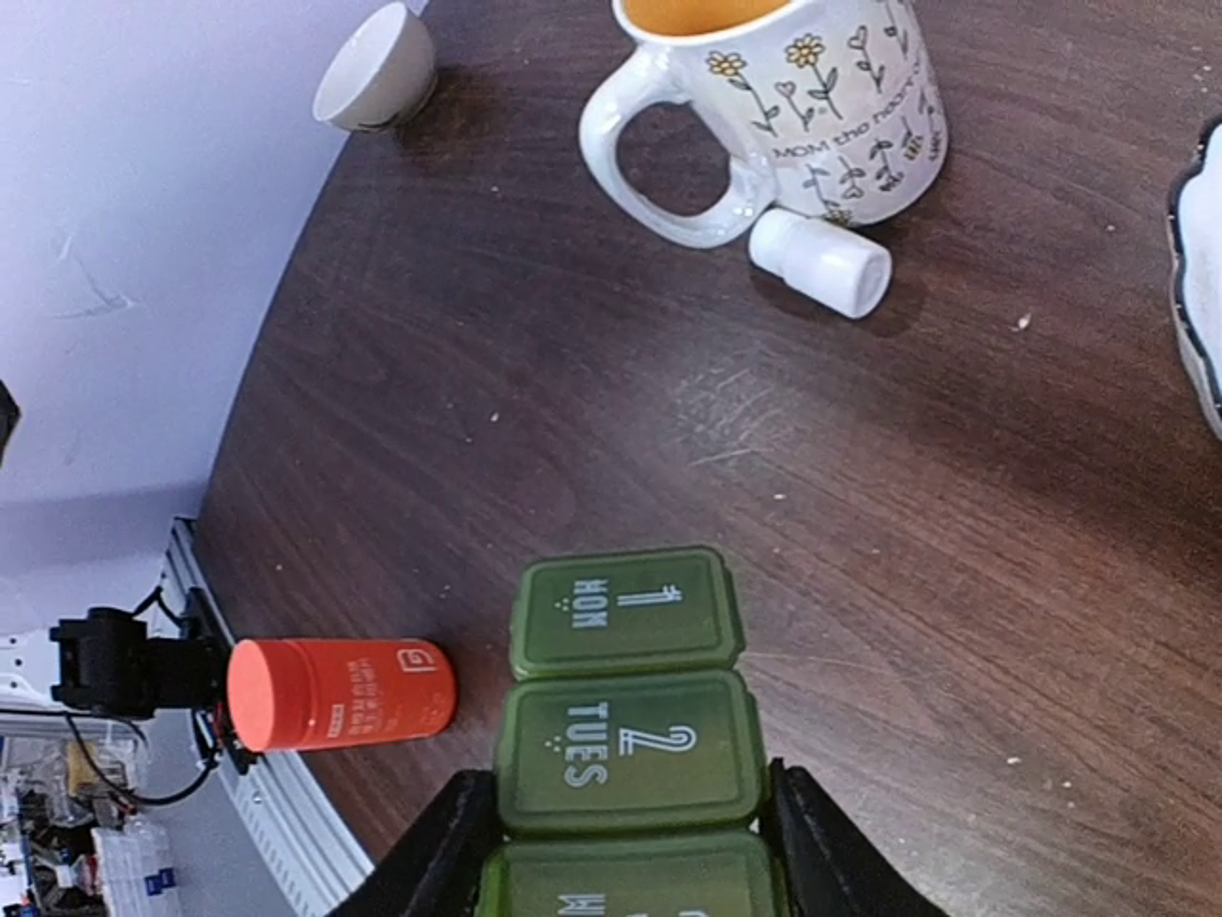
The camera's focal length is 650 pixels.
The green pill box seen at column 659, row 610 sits 4.5 inches from the camera.
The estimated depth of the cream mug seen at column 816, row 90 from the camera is 6.4 inches.
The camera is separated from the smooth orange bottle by 9.6 inches.
